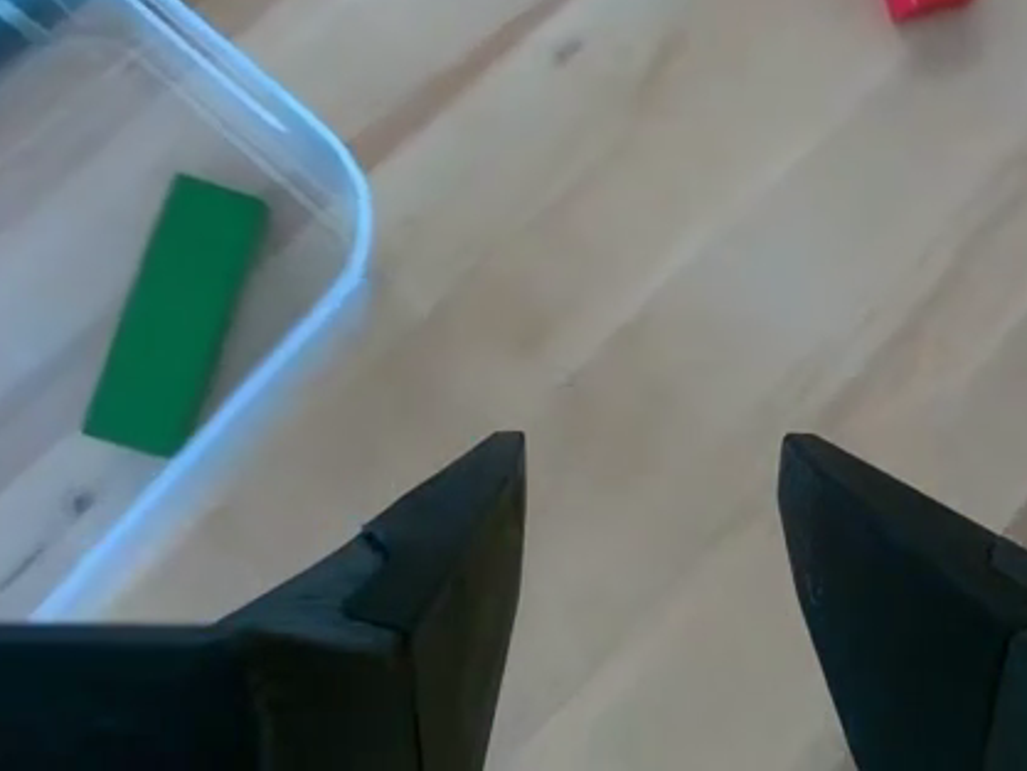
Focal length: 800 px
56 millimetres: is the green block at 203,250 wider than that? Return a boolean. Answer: false
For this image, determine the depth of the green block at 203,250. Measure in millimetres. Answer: 223 millimetres
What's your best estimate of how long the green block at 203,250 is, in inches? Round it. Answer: 3 inches
